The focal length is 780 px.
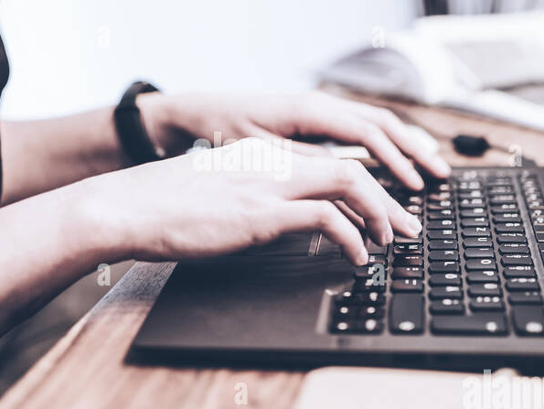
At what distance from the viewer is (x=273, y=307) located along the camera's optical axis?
46 cm

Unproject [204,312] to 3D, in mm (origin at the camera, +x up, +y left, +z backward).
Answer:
(-63, 40, -458)

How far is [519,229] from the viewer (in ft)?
1.81

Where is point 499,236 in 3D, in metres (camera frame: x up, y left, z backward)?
(-0.02, -0.15, -0.54)

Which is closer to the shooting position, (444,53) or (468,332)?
(468,332)

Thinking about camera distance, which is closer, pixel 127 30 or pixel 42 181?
pixel 42 181

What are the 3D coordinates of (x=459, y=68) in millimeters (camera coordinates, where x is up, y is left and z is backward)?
(172, -236, -1000)

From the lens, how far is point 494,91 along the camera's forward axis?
38.2 inches

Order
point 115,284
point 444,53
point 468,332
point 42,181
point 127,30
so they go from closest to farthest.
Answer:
point 468,332, point 115,284, point 42,181, point 444,53, point 127,30

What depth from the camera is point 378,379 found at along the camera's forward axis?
15.4 inches

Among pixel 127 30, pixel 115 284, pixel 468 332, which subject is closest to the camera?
pixel 468 332

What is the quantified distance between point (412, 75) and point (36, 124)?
18.2 inches

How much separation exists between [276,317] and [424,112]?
1.85ft

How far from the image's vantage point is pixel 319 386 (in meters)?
0.39

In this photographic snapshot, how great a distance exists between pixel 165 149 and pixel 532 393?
475 mm

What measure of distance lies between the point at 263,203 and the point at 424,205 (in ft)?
0.60

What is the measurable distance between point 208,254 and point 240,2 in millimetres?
1248

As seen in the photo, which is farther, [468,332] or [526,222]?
[526,222]

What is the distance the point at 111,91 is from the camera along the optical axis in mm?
1735

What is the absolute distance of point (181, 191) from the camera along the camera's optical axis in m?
0.48

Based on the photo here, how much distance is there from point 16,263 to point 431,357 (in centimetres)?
24

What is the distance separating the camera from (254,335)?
1.42 feet

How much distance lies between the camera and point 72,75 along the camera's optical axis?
5.59 ft
